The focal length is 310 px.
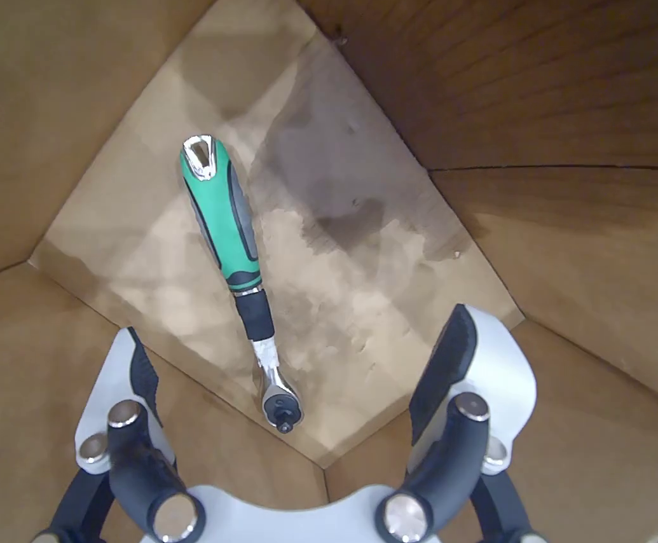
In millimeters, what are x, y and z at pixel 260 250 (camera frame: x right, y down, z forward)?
(-46, -11, 200)

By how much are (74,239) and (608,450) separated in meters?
0.329

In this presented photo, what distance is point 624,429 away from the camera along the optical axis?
15.6cm

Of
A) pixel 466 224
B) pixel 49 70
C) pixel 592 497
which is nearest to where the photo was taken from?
pixel 49 70

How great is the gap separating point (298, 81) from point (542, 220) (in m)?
0.142

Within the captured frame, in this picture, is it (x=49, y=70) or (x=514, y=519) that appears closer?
(x=514, y=519)

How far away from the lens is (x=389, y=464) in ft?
0.762

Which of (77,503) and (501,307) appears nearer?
(77,503)

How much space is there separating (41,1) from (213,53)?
0.319 feet

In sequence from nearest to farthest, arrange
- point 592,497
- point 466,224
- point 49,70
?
point 49,70 → point 592,497 → point 466,224

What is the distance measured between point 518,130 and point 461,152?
0.040 metres

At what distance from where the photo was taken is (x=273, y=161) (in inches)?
7.28

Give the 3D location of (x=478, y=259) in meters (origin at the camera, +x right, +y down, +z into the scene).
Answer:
(0.105, -0.006, 0.226)

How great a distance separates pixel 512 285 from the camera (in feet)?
0.729

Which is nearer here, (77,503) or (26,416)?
(77,503)

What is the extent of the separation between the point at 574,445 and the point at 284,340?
0.609ft

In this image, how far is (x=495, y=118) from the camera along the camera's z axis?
116 millimetres

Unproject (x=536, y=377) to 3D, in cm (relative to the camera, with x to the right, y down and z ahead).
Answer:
(14.1, 7.3, 21.0)

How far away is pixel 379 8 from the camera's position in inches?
4.63

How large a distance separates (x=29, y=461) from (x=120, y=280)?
0.111 meters

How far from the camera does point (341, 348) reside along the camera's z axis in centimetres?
23.2

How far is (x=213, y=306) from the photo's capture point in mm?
206

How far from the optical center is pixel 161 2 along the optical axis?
0.120 meters
